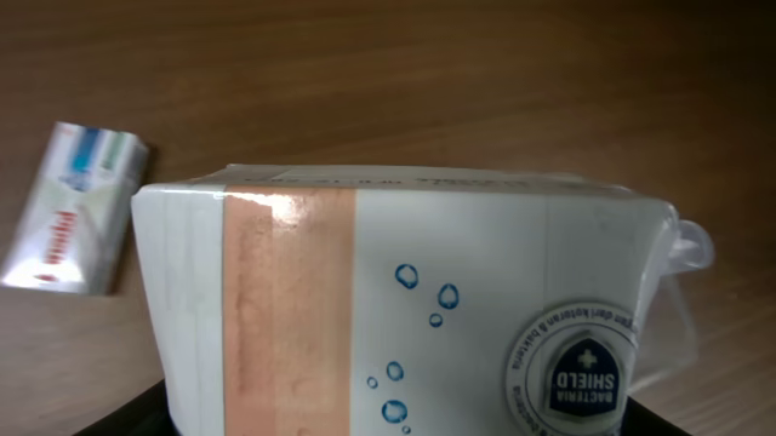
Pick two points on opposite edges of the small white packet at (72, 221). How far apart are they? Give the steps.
Actual size: about 11.7 cm
Opposite edges: (53, 291), (99, 129)
Apparent size = sqrt((99 - 53)^2 + (291 - 129)^2) = 168 px
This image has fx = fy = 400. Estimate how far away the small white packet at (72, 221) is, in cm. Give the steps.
Depth = focal length * actual size / apparent size = 400 * 11.7 / 168 = 27.9 cm
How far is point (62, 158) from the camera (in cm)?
27.5
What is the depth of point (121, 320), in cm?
27.8
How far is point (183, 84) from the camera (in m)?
0.335
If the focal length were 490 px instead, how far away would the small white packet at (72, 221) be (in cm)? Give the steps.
Depth = focal length * actual size / apparent size = 490 * 11.7 / 168 = 34.1 cm
